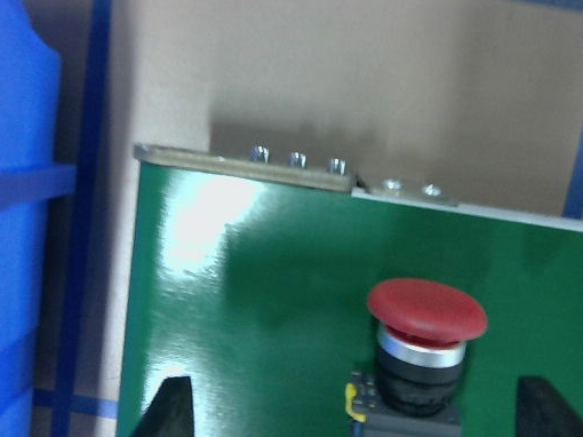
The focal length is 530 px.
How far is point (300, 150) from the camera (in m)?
0.26
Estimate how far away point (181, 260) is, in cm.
19.6
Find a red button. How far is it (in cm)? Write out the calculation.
Position in the image: (428, 314)
Endpoints: (369, 300), (486, 326)
Span in the image = √((486 - 369)² + (326 - 300)²) = 120 px
True span ≈ 4.2 cm
Distance from the camera = focal length × true span / span in the image = 530 × 4.2 / 120 = 18.6 cm
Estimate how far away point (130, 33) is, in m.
0.25
